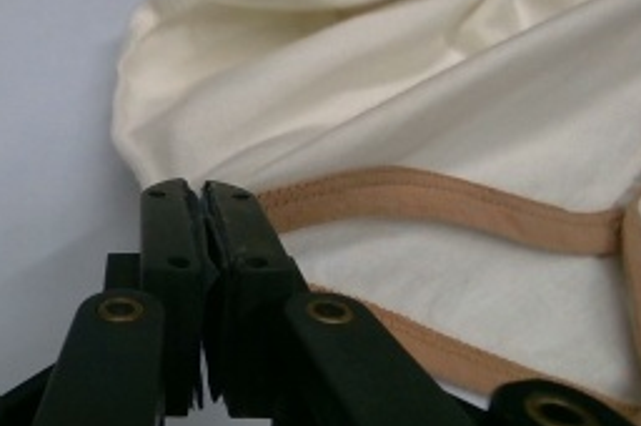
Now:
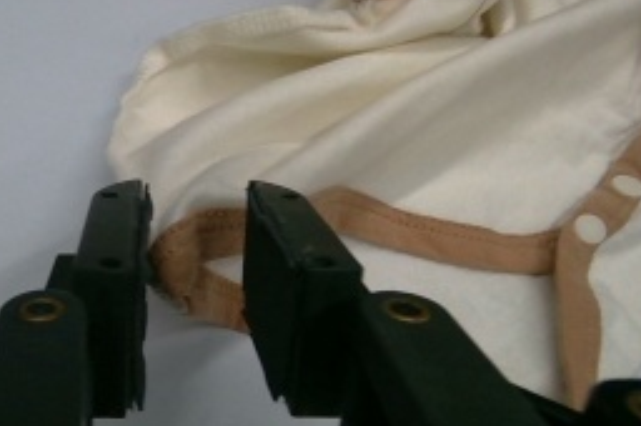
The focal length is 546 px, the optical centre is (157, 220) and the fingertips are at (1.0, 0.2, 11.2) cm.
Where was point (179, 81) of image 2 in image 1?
[174, 43]
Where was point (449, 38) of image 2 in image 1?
out of view
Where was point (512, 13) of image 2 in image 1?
out of view
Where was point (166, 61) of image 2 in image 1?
[157, 20]
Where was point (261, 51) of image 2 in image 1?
[258, 8]
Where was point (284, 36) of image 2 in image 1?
out of view
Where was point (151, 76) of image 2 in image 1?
[143, 37]
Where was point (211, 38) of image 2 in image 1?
out of view
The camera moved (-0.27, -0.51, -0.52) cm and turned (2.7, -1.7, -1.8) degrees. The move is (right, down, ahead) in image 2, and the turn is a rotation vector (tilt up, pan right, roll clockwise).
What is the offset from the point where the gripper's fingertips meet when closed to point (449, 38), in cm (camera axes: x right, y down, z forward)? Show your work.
Match in image 1: out of view, so can't triangulate
Estimated depth ~ 17.2 cm
Right of the camera = (x - centre x) * depth / focal length = (449 - 157) * 17.2 / 546 = 9.2 cm
Down from the camera = (y - centre y) * depth / focal length = (38 - 220) * 17.2 / 546 = -5.7 cm
Offset = (right, down, depth) - fingertips = (9.2, -5.7, 17.2) - (1.0, 0.2, 11.2) = (8.2, -5.9, 6.0) cm
Between the fingers? no
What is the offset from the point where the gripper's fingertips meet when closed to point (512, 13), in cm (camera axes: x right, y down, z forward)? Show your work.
Match in image 1: out of view, so can't triangulate
Estimated depth ~ 18.6 cm
Right of the camera = (x - centre x) * depth / focal length = (512 - 157) * 18.6 / 546 = 12.1 cm
Down from the camera = (y - centre y) * depth / focal length = (13 - 220) * 18.6 / 546 = -7.1 cm
Offset = (right, down, depth) - fingertips = (12.1, -7.1, 18.6) - (1.0, 0.2, 11.2) = (11.1, -7.3, 7.4) cm
Between the fingers? no
